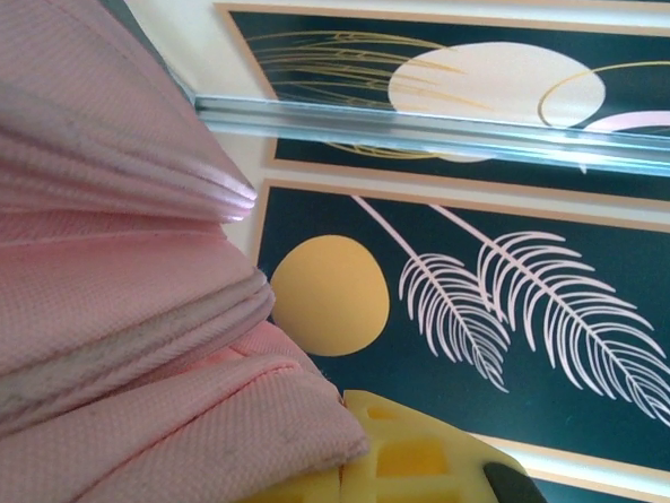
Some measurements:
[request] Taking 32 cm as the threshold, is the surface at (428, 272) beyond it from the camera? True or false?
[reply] true
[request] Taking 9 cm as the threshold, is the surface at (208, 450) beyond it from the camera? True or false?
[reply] false
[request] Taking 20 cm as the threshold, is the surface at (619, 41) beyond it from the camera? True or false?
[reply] true
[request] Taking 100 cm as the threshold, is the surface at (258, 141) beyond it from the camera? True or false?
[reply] false
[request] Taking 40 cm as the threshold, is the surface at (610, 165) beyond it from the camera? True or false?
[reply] true
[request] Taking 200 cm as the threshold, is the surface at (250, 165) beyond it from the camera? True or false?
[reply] false
